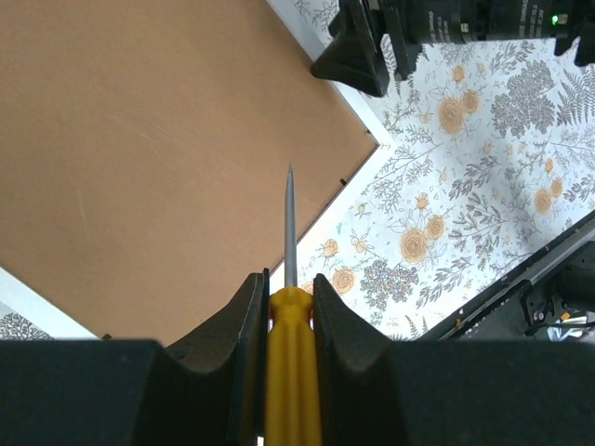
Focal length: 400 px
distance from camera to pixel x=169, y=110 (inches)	13.0
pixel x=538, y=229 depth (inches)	23.3
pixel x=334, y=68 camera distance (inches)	14.3
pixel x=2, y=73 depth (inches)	10.9
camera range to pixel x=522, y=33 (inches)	10.6
